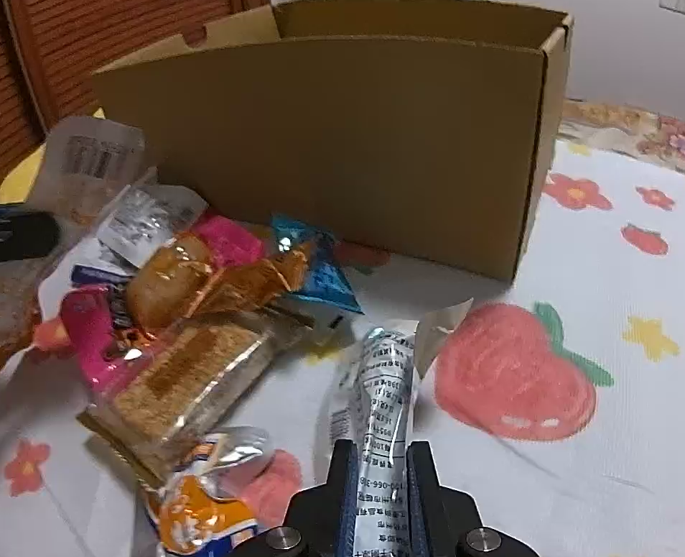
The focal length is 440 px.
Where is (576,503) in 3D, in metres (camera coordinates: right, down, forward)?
(0.086, 0.081, 0.131)

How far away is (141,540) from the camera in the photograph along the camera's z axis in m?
0.135

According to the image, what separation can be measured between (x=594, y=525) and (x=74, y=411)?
0.244 meters

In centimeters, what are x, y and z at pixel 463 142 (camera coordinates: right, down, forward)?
(5.2, -6.1, 18.3)

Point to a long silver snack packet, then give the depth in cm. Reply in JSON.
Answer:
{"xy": [383, 380], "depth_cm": 12.6}

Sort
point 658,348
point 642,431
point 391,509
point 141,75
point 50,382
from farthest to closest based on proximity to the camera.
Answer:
1. point 141,75
2. point 50,382
3. point 658,348
4. point 642,431
5. point 391,509

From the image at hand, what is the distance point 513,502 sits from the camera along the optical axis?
0.136m

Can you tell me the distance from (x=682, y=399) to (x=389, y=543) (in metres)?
0.158

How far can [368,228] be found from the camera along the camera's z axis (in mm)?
247

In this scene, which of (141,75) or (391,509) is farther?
(141,75)

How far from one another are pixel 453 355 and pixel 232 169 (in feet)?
0.571

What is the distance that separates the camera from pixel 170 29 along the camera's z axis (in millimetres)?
974

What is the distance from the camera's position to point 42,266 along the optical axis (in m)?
0.159

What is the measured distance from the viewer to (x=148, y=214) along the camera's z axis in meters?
0.273

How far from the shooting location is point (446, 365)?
0.188 m

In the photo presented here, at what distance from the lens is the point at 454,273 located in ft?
0.767

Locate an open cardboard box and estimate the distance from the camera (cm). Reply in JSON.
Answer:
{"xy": [348, 144], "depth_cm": 21.4}

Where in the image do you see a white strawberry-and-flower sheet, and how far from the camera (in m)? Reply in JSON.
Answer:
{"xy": [606, 367], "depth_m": 0.175}

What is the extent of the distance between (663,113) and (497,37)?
195.3 centimetres

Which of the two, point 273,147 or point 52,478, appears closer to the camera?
point 52,478
